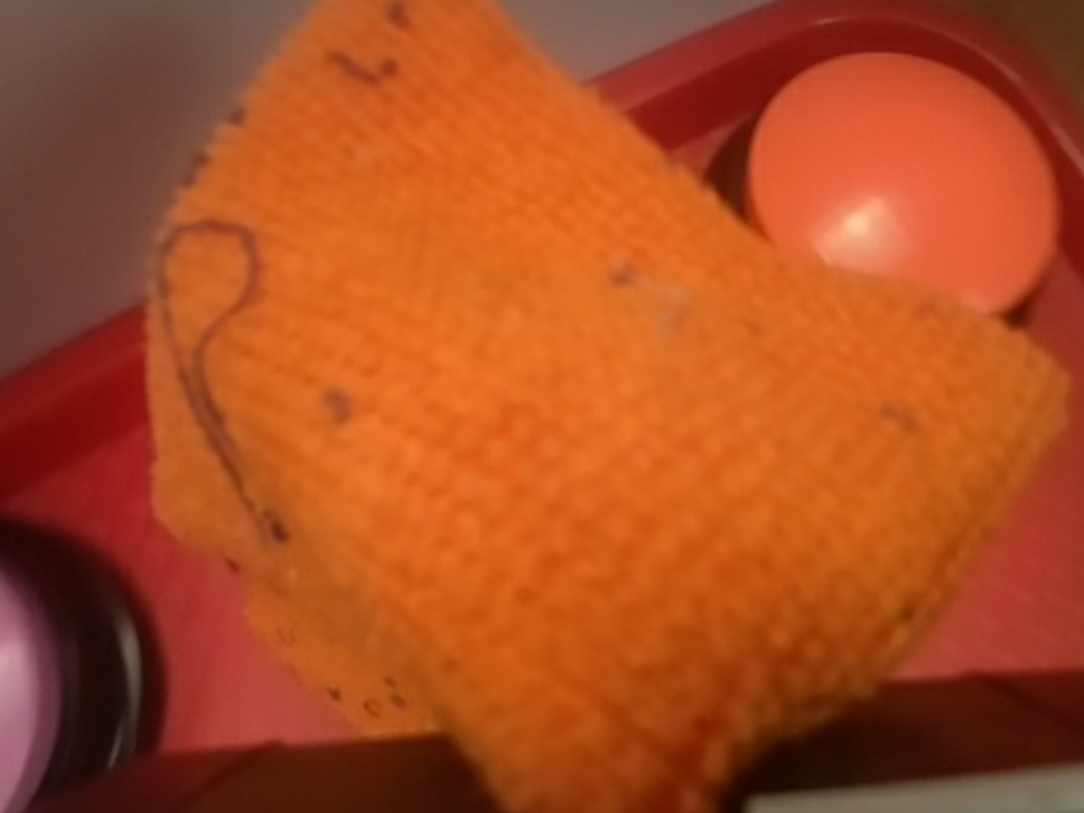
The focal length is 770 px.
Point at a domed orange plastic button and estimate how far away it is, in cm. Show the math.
Pixel: (902, 171)
Endpoints: (759, 120), (1060, 221)
Span in pixels = √((1060 − 759)² + (221 − 120)²) = 317 px
Actual span ≈ 7.2 cm
Depth = focal length × actual span / span in pixels = 770 × 7.2 / 317 = 17.5 cm
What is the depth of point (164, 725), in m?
0.168
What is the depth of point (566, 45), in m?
0.177
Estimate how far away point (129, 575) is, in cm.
17.4
